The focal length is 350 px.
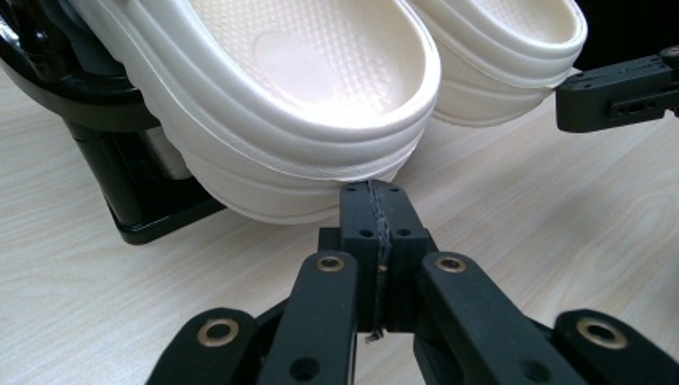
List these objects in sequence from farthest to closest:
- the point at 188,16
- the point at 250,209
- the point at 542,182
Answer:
the point at 542,182, the point at 250,209, the point at 188,16

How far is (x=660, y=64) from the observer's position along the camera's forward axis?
0.506 ft

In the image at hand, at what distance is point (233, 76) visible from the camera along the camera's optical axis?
0.08 metres

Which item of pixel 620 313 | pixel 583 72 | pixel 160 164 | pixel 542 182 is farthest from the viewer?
pixel 542 182

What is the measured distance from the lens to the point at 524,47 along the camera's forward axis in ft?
0.44

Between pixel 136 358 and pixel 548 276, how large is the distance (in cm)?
24.4

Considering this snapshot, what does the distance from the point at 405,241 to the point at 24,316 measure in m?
0.21

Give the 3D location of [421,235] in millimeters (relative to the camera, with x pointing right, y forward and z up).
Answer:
(19, 79, -10)

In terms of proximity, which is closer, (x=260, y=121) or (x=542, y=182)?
(x=260, y=121)

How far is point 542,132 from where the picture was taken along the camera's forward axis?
0.34 meters

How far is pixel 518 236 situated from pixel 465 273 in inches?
8.05

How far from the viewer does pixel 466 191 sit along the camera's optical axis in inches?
10.71

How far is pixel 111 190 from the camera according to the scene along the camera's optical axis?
18.8cm

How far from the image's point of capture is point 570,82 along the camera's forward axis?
0.16m

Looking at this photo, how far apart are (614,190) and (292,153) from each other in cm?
31.4

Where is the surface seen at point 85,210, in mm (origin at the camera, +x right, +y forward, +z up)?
(-170, 231, -12)

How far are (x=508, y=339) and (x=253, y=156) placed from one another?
6.7 cm

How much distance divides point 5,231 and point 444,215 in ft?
0.94

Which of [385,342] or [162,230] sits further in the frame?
[162,230]

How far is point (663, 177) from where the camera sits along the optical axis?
30.5 cm

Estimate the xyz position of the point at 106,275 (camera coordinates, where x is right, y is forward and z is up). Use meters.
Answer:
(-0.136, 0.201, -0.048)

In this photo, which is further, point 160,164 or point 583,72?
point 160,164

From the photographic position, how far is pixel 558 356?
0.157ft
